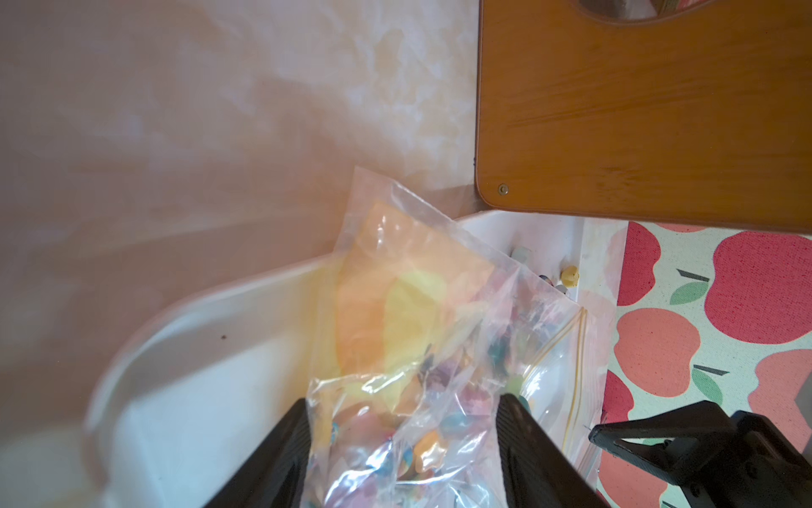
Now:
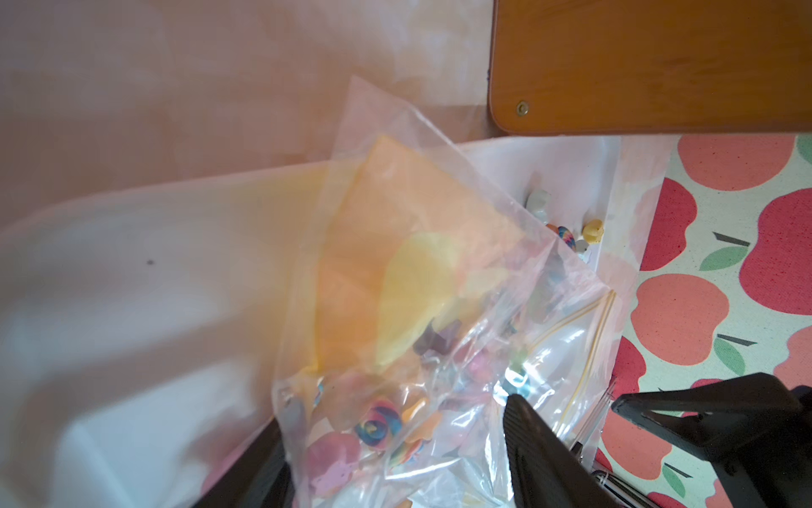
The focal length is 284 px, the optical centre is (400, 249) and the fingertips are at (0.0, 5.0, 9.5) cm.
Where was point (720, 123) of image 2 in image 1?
[647, 213]
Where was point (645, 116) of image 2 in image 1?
[595, 204]
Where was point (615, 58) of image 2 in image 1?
[569, 161]
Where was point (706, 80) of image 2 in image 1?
[633, 183]
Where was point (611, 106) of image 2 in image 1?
[570, 194]
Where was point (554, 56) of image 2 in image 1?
[525, 154]
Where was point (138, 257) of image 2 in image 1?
[216, 334]
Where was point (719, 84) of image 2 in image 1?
[642, 187]
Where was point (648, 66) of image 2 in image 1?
[592, 170]
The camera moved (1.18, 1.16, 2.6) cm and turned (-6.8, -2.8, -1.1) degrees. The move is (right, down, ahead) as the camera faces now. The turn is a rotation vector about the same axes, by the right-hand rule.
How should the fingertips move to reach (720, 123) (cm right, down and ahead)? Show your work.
In image 1: (647, 213)
Lens distortion: small
With the camera's turn undone = (647, 213) rotated by (6.8, 2.8, 1.1) degrees = (679, 181)
Disparity in y = 181 - 123 = 58 px
Pixels from centre = 181 - 249 = -68 px
Depth = (focal length * move down - pixels from centre * move ahead) / disparity = (284 * 1.16 - (-68) * 2.6) / 58 = (329.44 - (-176.8)) / 58 = 506.24 / 58 = 8.7 cm
Right of the camera: about 9.8 cm
Down from the camera: about -3.6 cm
From the fingertips = (right, down, depth) - fingertips = (9.8, -3.6, 8.7) - (0.0, 5.0, 9.5) = (9.8, -8.6, -0.8) cm
Would closing now pinch that exact spot? no
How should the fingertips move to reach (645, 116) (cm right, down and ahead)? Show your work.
In image 1: (595, 204)
Lens distortion: small
With the camera's turn undone = (595, 204) rotated by (6.8, 2.8, 1.1) degrees = (623, 170)
Disparity in y = 170 - 116 = 54 px
Pixels from centre = 170 - 249 = -79 px
Depth = (focal length * move down - pixels from centre * move ahead) / disparity = (284 * 1.16 - (-79) * 2.6) / 54 = (329.44 - (-205.4)) / 54 = 534.84 / 54 = 9.9 cm
Right of the camera: about 8.6 cm
Down from the camera: about -4.3 cm
From the fingertips = (right, down, depth) - fingertips = (8.6, -4.3, 9.9) - (0.0, 5.0, 9.5) = (8.6, -9.3, 0.4) cm
Would closing now pinch that exact spot? no
